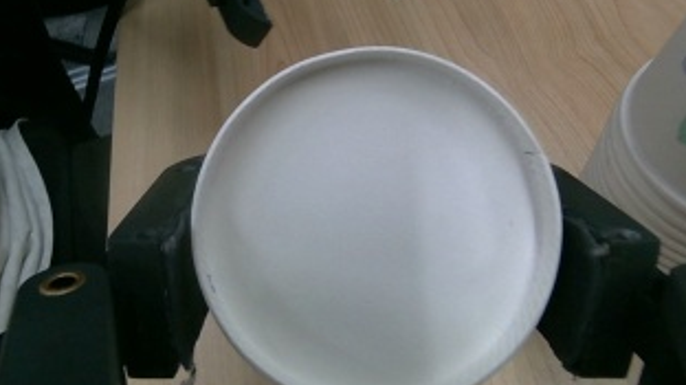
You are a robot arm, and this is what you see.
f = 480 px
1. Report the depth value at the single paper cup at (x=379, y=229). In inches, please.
Looks like 3.0 inches.
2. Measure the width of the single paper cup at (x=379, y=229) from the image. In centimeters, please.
Around 5.5 centimeters, I'd say.
